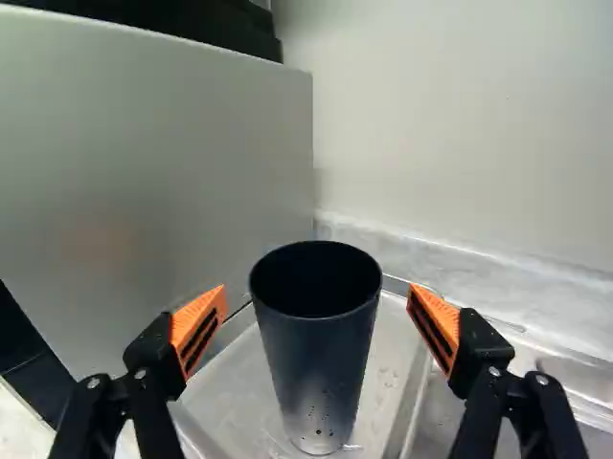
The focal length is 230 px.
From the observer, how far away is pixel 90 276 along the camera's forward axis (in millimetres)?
168

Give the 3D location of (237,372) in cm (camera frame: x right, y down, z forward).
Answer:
(-9.1, 15.7, 26.5)

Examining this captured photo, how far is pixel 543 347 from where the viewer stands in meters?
0.289

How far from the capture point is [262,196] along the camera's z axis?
29.6 cm

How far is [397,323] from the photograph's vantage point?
0.330 meters

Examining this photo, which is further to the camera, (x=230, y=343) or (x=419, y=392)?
(x=230, y=343)

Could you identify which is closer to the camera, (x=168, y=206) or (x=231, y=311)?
(x=168, y=206)

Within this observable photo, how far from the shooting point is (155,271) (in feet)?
0.681

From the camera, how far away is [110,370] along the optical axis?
19.6 centimetres

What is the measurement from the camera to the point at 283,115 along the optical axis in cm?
29.0

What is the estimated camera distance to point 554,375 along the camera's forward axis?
25.0 centimetres

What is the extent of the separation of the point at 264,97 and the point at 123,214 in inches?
7.43

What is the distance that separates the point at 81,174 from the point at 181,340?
134 mm

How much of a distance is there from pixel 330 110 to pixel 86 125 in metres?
0.336

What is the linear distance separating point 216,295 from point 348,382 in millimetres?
110

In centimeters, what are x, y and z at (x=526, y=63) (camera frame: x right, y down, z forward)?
(24.2, -20.0, 25.2)

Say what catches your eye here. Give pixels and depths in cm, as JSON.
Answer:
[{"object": "pale metal tray", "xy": [224, 397], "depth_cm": 24.0}, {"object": "dark cup", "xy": [320, 354], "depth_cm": 12.9}]

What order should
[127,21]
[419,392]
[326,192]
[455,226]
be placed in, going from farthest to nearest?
[326,192] → [455,226] → [419,392] → [127,21]
